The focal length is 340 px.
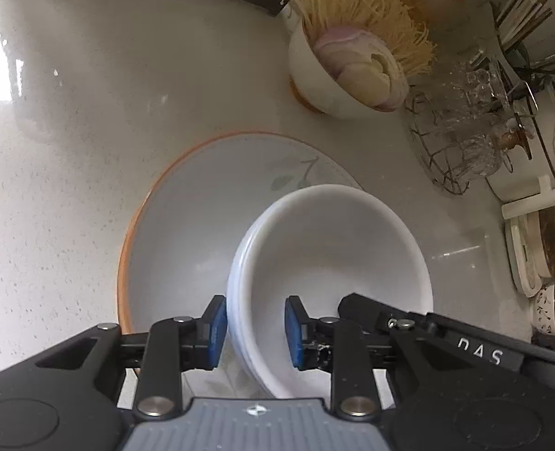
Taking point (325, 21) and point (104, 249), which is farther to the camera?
point (325, 21)

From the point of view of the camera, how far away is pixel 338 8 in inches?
9.22

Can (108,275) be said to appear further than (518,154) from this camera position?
No

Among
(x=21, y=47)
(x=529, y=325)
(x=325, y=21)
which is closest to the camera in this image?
(x=21, y=47)

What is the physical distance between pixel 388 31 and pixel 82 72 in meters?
0.255

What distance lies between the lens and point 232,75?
27.3 cm

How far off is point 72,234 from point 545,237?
27.97 inches

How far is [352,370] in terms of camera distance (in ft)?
0.247

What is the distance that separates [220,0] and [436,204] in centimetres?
34.4

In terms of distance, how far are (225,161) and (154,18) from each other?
0.552 ft

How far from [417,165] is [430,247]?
103mm

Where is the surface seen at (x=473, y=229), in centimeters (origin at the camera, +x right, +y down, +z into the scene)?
(29.2, 0.6, 45.3)

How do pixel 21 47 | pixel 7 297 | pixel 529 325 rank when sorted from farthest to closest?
1. pixel 529 325
2. pixel 21 47
3. pixel 7 297

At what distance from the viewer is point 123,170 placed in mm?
204

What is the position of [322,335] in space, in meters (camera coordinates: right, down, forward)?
(0.015, 0.036, 0.109)

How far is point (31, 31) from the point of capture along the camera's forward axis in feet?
0.591

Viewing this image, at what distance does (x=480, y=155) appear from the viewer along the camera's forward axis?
1.165ft

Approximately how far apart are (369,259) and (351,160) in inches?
6.31

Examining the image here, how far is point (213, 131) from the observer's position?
0.249 metres

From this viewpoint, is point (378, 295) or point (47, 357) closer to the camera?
point (47, 357)

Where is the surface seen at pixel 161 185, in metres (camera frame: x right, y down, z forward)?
(-0.056, -0.019, 0.160)

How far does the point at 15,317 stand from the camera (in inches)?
5.75

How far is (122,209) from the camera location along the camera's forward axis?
7.81 inches
